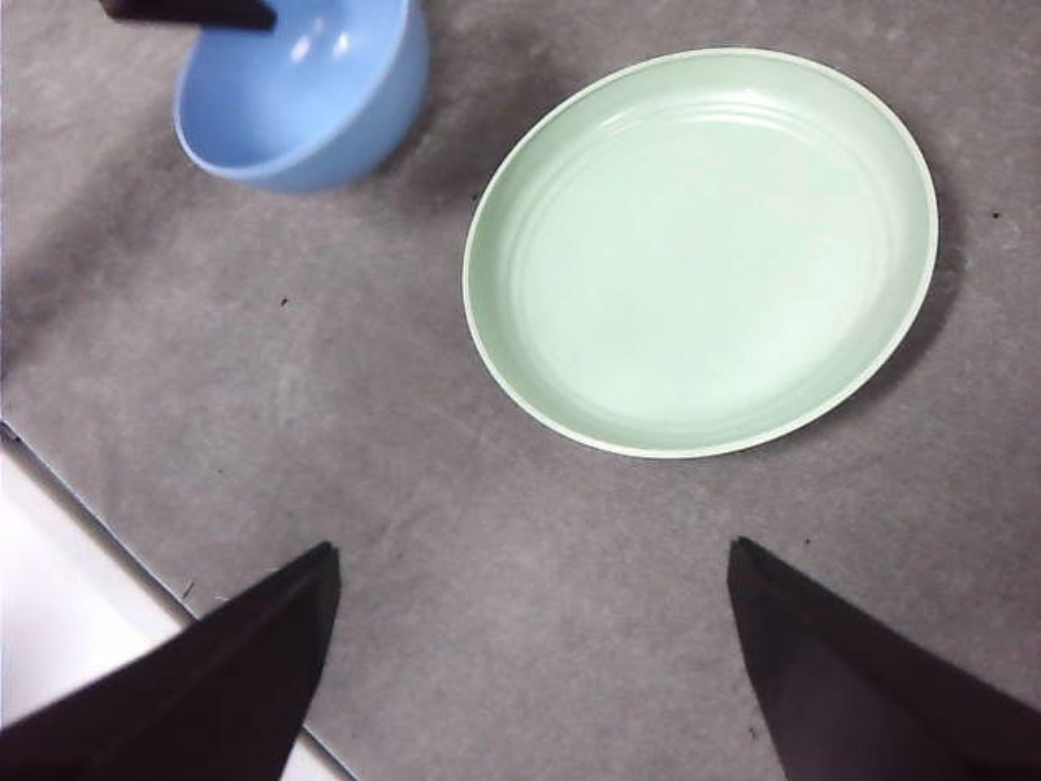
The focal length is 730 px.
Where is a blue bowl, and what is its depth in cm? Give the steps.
Pixel: (298, 106)
Edge pixels: (176, 95), (422, 95)
Apparent span = 422 - 176 = 246 px
Actual span ≈ 12.9 cm
Distance = focal length · actual span / apparent span = 730 · 12.9 / 246 = 38.3 cm
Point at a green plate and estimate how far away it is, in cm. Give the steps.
Pixel: (703, 244)
Edge pixels: (466, 253), (934, 253)
Apparent span = 934 - 466 = 468 px
Actual span ≈ 19.5 cm
Distance = focal length · actual span / apparent span = 730 · 19.5 / 468 = 30.4 cm
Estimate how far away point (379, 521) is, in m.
0.340
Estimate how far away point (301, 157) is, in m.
0.327
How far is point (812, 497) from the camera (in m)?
0.285
